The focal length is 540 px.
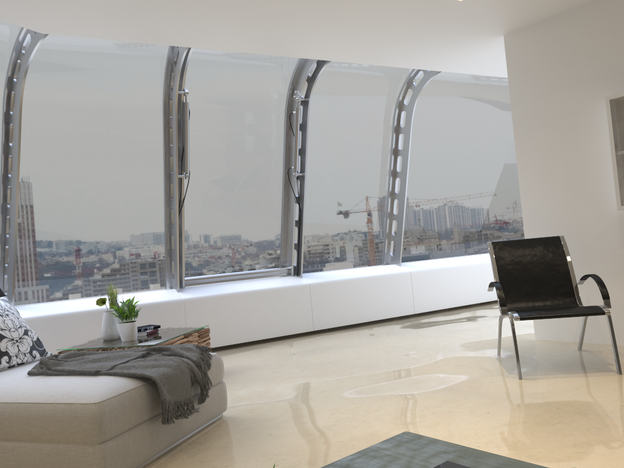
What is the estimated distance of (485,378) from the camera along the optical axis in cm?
386

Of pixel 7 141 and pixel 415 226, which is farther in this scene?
pixel 415 226

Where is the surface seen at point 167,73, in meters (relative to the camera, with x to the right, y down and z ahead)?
(-1.51, -1.68, 5.64)

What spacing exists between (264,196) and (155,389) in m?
4.01

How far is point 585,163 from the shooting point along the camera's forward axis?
4.65 metres

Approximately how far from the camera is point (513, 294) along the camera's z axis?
439 centimetres

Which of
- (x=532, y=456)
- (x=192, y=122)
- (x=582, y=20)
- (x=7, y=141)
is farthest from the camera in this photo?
(x=192, y=122)

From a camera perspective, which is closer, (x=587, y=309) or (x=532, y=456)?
(x=532, y=456)

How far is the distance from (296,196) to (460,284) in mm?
2757

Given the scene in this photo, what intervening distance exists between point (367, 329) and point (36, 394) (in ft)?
14.7

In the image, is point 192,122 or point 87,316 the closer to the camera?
point 87,316

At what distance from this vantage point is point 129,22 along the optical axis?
418 cm

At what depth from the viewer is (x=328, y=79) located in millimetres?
6521

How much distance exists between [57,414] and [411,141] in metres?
5.61

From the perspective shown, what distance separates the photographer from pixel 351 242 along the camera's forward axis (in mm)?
7378

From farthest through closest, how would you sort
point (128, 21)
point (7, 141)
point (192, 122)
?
point (192, 122), point (7, 141), point (128, 21)

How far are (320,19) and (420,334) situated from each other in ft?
11.2

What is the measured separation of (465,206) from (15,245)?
6.03 m

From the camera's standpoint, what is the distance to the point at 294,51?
508cm

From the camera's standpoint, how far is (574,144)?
471cm

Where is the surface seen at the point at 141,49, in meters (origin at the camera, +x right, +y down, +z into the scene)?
(-1.69, -1.83, 5.35)

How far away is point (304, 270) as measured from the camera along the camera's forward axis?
23.4 feet

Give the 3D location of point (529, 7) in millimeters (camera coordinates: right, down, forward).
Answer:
(1839, -1916, 4574)
